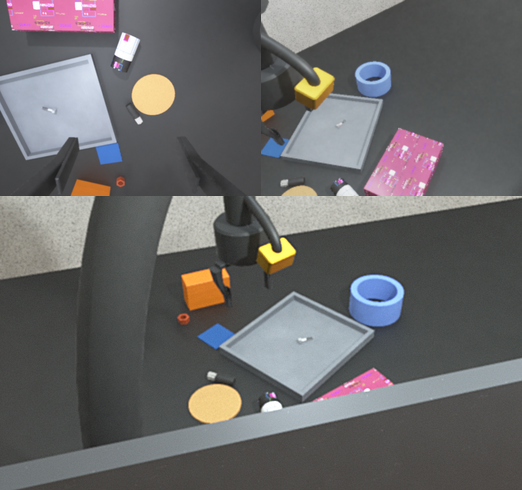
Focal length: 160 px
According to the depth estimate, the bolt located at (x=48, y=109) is 32.4cm from the camera.
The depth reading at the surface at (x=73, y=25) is 24.4cm.
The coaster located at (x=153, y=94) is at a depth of 32.1cm.
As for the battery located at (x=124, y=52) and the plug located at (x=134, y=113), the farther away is the plug.
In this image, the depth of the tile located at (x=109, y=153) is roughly 37.0cm.
